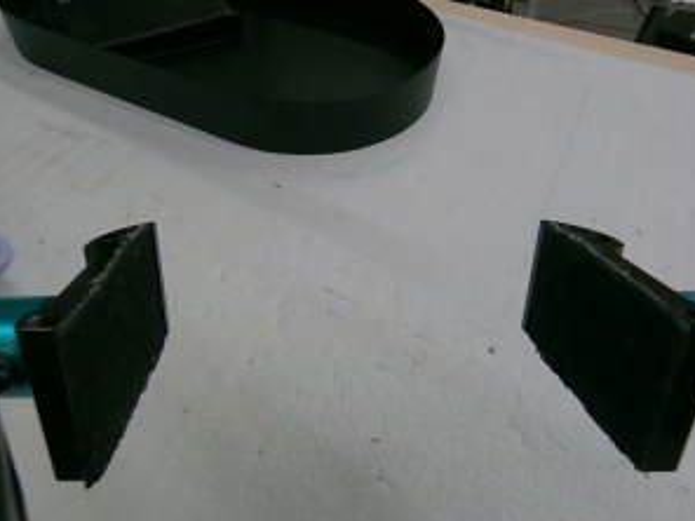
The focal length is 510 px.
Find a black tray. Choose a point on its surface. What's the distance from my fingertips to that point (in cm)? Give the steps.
Where the fingertips would meet: pixel (344, 310), depth ≈ 11.2 cm
Black tray: pixel (318, 85), depth ≈ 30.0 cm
Forward = object depth - fingertip depth = 30.0 - 11.2 = 18.8 cm
Right of the fingertips ≈ -0.1 cm
Down from the fingertips ≈ -12.2 cm
Straight-line distance = √(forward² + right² + down²) = √(18.8² + (-0.1)² + (-12.2)²) = 22.4 cm
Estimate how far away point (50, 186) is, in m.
0.243
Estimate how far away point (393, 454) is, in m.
0.160
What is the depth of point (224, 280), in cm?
20.5
